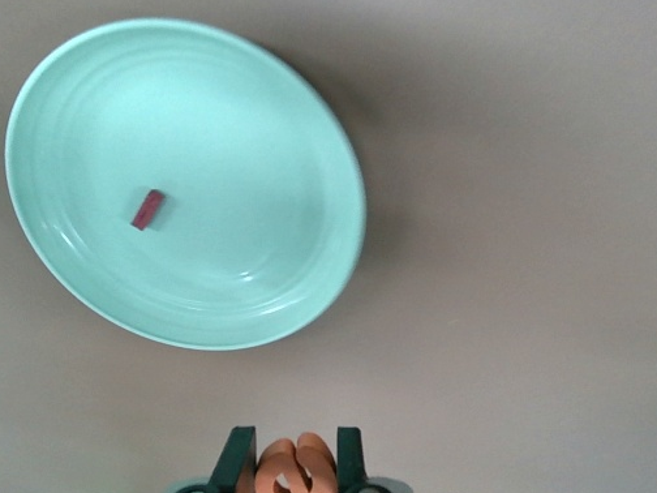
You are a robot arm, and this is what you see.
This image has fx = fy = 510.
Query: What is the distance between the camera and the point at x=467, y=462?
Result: 16.0 inches.
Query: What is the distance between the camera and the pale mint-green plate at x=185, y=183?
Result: 11.5 inches.
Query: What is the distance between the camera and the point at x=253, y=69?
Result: 10.0 inches.
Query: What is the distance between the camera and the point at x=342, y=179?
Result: 10.8 inches.
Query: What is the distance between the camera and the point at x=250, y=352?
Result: 14.2 inches.
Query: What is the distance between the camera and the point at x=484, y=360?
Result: 13.9 inches.
